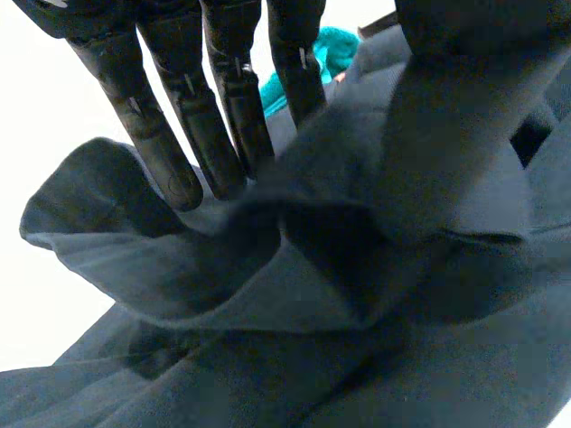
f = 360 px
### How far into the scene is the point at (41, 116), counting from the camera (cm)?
62.9 centimeters

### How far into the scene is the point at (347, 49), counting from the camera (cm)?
55.0 centimeters

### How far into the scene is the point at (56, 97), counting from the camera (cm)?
64.9 centimeters

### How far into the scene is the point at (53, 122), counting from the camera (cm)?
63.8 centimeters

